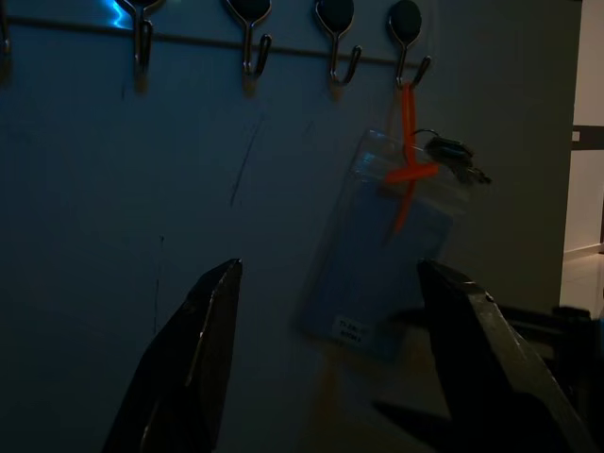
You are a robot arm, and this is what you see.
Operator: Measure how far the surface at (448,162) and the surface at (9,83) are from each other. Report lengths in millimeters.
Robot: 212
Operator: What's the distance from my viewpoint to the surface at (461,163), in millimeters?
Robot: 219
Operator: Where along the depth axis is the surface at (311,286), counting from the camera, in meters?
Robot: 0.206
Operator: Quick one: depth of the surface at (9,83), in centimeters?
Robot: 14.7
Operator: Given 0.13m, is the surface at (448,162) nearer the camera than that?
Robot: no
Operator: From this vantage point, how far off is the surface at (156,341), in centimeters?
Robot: 7.9
